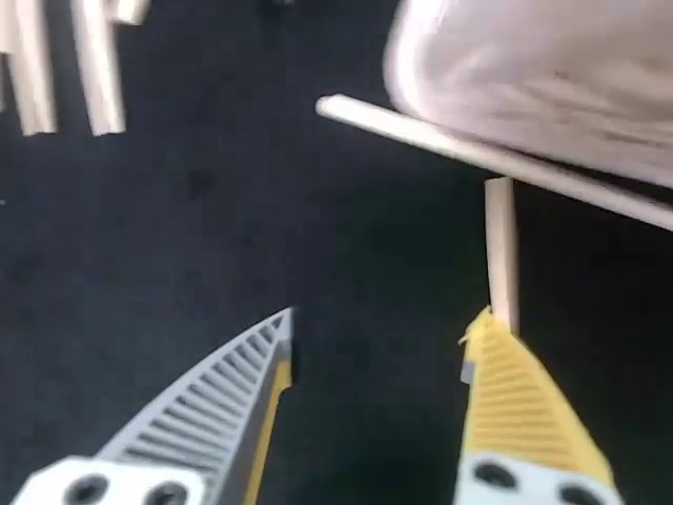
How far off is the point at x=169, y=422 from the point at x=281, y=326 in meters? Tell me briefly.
About 0.038 m apart.
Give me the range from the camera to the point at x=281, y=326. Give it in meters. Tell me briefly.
0.121 m or so.
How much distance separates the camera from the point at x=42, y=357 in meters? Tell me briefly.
About 0.175 m from the camera.
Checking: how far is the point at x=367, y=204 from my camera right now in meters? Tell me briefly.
Maybe 0.160 m.
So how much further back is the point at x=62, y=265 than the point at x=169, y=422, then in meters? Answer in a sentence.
The point at x=62, y=265 is farther by 0.078 m.
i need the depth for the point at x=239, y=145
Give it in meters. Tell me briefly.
Roughly 0.157 m.
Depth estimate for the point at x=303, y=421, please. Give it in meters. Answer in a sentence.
The point at x=303, y=421 sits about 0.179 m away.
